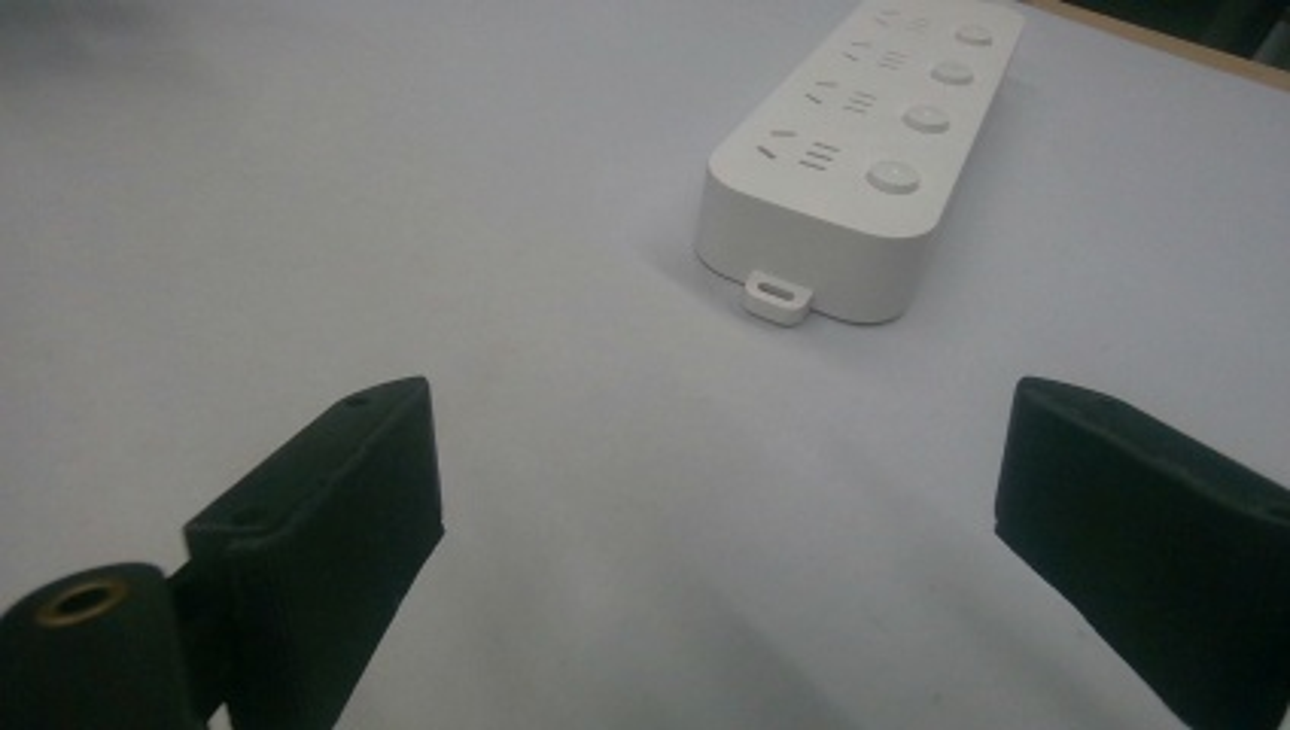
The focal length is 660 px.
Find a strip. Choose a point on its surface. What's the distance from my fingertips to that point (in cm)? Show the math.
Where the fingertips would meet: at (696, 403), depth ≈ 11.2 cm
Strip: at (859, 150), depth ≈ 19.8 cm
Forward = object depth - fingertip depth = 19.8 - 11.2 = 8.6 cm
Right of the fingertips ≈ 5.6 cm
Down from the fingertips ≈ -7.1 cm
Total distance = √(forward² + right² + down²) = √(8.6² + 5.6² + (-7.1)²) = 12.5 cm
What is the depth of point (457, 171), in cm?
23.6
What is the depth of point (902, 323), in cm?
19.4
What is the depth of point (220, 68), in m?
0.280
